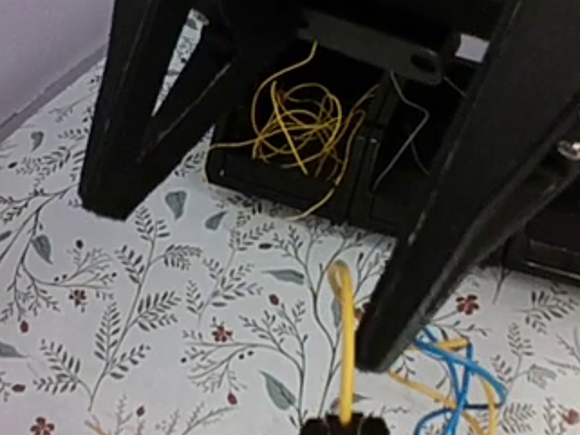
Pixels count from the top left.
So how far is the spot at (241, 313) from the spot at (320, 426) in mm? Leave out the unit.
357
Estimate the camera's range to the spot at (541, 18). Give it in mm. Leave out the unit.
91
How much is the distance from the spot at (571, 60) to the spot at (551, 280) in mm? Leave out the unit.
410
How much distance separates the camera from the spot at (320, 426) in mm? Leave out the unit.
92
Tell me how far into the scene the spot at (467, 179) sits, measured from the camera. Give it in mm. Leave out the unit.
98
For the spot at (571, 60) and the spot at (551, 280), whose distance to the camera is larger?
spot at (551, 280)
Is the spot at (241, 313) less than 700 mm from the camera?
Yes
